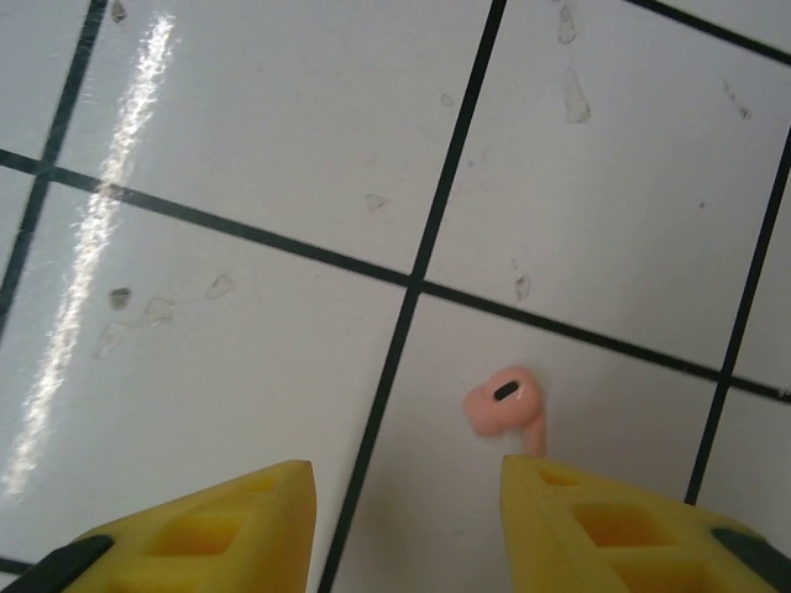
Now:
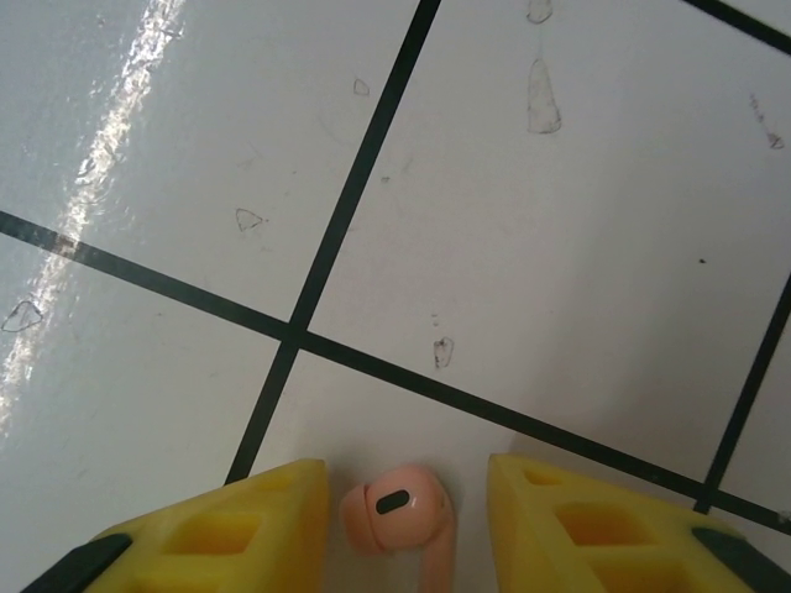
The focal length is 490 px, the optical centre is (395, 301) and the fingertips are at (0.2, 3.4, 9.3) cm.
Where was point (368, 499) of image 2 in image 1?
[486, 393]
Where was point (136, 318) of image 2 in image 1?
[300, 279]
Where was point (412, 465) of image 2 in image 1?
[512, 367]
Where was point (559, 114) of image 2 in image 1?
[588, 107]
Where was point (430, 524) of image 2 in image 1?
[532, 408]
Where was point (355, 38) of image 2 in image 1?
[439, 65]
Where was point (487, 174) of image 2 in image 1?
[541, 155]
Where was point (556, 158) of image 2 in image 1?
[589, 139]
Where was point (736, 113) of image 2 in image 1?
[714, 95]
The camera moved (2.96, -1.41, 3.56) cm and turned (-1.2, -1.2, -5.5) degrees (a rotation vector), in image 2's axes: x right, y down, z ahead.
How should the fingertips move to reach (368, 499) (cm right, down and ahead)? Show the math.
Match in image 1: (486, 393)
Lens distortion: small
Corrected for the turn = (486, 393) rotated by (1.2, 1.2, 5.5) degrees = (488, 392)
Disparity in x = 488 - 368 = 120 px
Pixels from centre = 488 - 395 = 93 px
Depth = (focal length · move right - pixels from centre · move ahead) / disparity = (490 · 2.96 - 93 · 3.56) / 120 = (1450.4 - 331.08) / 120 = 1119.32 / 120 = 9.3 cm
Right of the camera = (x - centre x) · depth / focal length = (368 - 395) · 9.3 / 490 = -0.5 cm
Down from the camera = (y - centre y) · depth / focal length = (499 - 301) · 9.3 / 490 = 3.8 cm
Offset = (right, down, depth) - fingertips = (-0.5, 3.8, 9.3) - (0.2, 3.4, 9.3) = (-0.7, 0.4, 0.0) cm
Between the fingers? yes
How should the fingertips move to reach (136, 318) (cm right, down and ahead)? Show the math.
Match in image 1: (300, 279)
Lens distortion: small
Corrected for the turn = (300, 279) rotated by (1.2, 1.2, 5.5) degrees = (313, 260)
Disparity in x = 313 - 136 = 177 px
Pixels from centre = 313 - 395 = -82 px
Depth = (focal length · move right - pixels from centre · move ahead) / disparity = (490 · 2.96 - (-82) · 3.56) / 177 = (1450.4 - (-291.92)) / 177 = 1742.32 / 177 = 9.8 cm
Right of the camera = (x - centre x) · depth / focal length = (136 - 395) · 9.8 / 490 = -5.2 cm
Down from the camera = (y - centre y) · depth / focal length = (318 - 301) · 9.8 / 490 = 0.3 cm
Offset = (right, down, depth) - fingertips = (-5.2, 0.3, 9.8) - (0.2, 3.4, 9.3) = (-5.4, -3.1, 0.5) cm
Between the fingers? no
